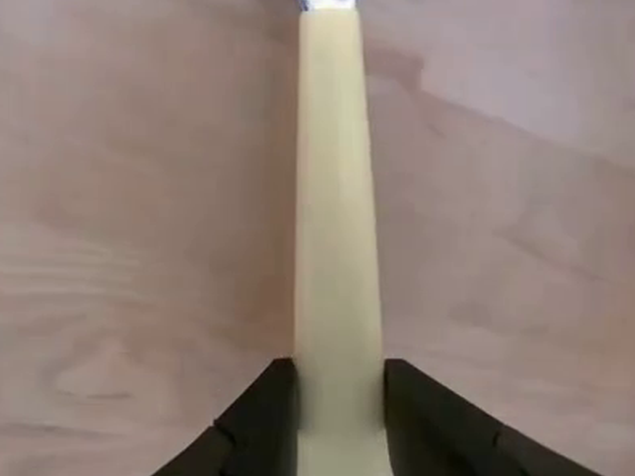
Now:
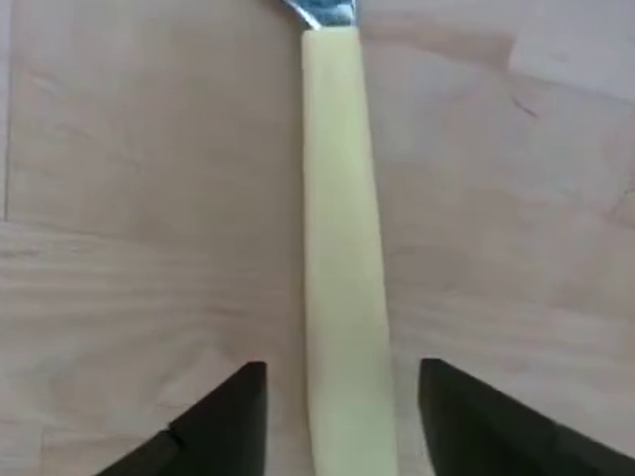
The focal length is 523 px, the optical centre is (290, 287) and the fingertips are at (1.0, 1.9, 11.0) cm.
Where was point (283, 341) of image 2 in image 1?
[192, 338]
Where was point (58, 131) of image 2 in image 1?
out of view
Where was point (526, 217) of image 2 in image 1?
[432, 234]
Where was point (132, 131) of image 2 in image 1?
[32, 107]
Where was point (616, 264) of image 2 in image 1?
[509, 283]
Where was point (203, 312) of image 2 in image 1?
[102, 302]
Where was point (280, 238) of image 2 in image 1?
[186, 234]
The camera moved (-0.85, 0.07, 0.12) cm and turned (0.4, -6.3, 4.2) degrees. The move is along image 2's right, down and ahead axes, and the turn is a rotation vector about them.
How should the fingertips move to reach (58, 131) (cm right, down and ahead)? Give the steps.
Match in image 1: out of view, so can't triangulate
Estimated depth ≈ 10.0 cm
Right of the camera = (x - centre x) × depth / focal length = (58 - 290) × 10.0 / 523 = -4.4 cm
Down from the camera = (y - centre y) × depth / focal length = (131 - 287) × 10.0 / 523 = -3.0 cm
From the fingertips = (right, down, depth) - fingertips = (-4.4, -3.0, 10.0) - (1.0, 1.9, 11.0) = (-5.4, -4.9, -1.0) cm
Between the fingers? no
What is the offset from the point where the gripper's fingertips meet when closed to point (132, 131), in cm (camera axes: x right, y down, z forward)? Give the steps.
Match in image 1: (32, 107)
Lens distortion: small
Corrected for the turn = (32, 107) rotated by (-0.4, 6.3, -4.2) degrees = (89, 136)
Shift in x = 89 - 132 = -43 px
Pixels from centre = 89 - 290 = -201 px
Depth = (focal length × move right - pixels from centre × move ahead) / shift = (523 × (-0.85) - (-201) × 0.12) / (-43) = (-444.55 - (-24.12)) / (-43) = -420.43 / (-43) = 9.8 cm
Right of the camera = (x - centre x) × depth / focal length = (132 - 290) × 9.8 / 523 = -3.0 cm
Down from the camera = (y - centre y) × depth / focal length = (131 - 287) × 9.8 / 523 = -2.9 cm
From the fingertips = (right, down, depth) - fingertips = (-3.0, -2.9, 9.8) - (1.0, 1.9, 11.0) = (-4.0, -4.8, -1.2) cm
Between the fingers? no
